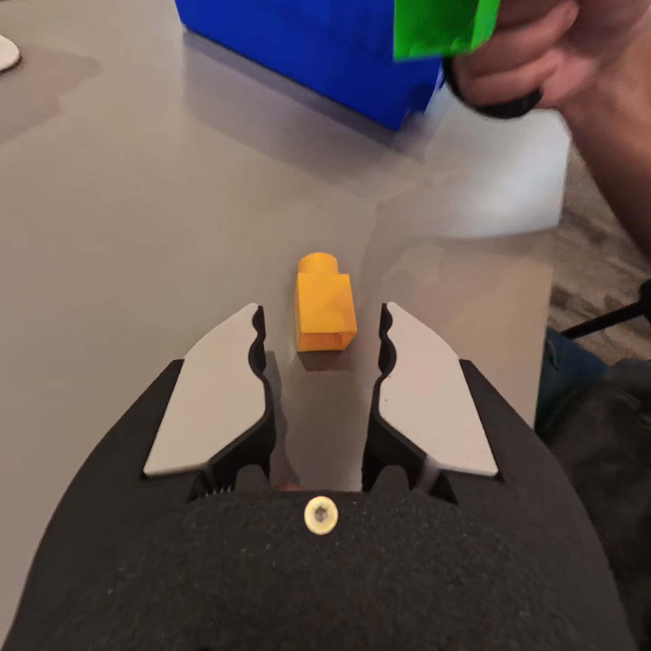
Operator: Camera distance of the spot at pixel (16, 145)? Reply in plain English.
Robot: Looks like 198 millimeters.
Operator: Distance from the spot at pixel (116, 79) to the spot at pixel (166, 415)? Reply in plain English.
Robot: I'd say 334 millimeters.
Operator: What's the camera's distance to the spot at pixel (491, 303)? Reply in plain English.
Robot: Roughly 213 millimeters.
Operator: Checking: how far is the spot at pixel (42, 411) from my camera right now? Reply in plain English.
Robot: Roughly 135 millimeters.
